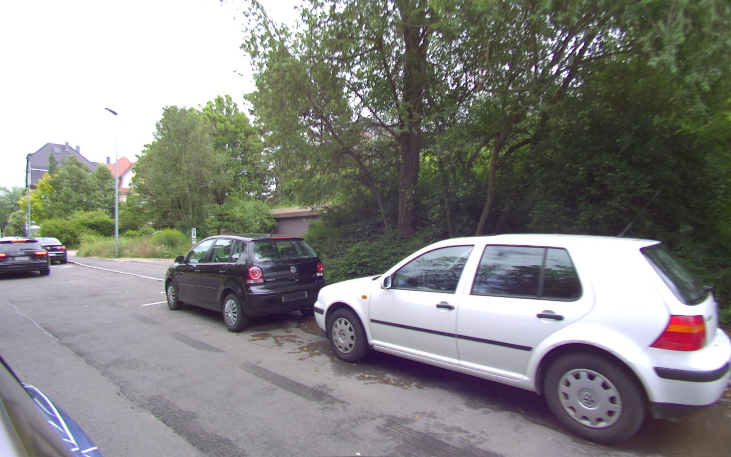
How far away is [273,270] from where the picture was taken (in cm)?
573

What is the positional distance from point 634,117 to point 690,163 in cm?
98

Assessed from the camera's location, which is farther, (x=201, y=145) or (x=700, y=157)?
(x=201, y=145)

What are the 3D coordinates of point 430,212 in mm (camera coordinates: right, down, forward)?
(1616, -333, 8670)

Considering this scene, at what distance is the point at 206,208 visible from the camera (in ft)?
81.1

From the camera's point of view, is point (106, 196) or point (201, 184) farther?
point (106, 196)

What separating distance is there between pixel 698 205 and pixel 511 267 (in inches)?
163

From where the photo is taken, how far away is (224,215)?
25883 mm

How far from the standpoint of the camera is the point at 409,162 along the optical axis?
10352mm

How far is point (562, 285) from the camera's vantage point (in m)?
4.14

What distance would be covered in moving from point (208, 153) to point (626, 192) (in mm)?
23269

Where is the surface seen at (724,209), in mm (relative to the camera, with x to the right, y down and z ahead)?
(5728, -265, 5961)

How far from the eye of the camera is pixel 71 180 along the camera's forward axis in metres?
48.1

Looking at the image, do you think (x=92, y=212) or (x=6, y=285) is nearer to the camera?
(x=6, y=285)

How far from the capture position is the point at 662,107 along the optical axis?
5.61 meters

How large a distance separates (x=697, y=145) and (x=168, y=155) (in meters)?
27.9

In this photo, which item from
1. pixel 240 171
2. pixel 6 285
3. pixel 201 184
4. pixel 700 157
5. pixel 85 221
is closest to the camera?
pixel 700 157

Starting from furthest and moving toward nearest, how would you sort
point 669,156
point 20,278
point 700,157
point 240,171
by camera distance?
point 240,171
point 20,278
point 700,157
point 669,156

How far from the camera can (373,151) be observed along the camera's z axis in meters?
10.8

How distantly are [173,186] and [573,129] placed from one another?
75.0 ft

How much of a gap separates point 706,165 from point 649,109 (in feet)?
4.18

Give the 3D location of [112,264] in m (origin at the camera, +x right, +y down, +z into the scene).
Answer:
(-11.59, 1.71, 17.79)

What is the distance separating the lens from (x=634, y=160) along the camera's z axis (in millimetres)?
5399
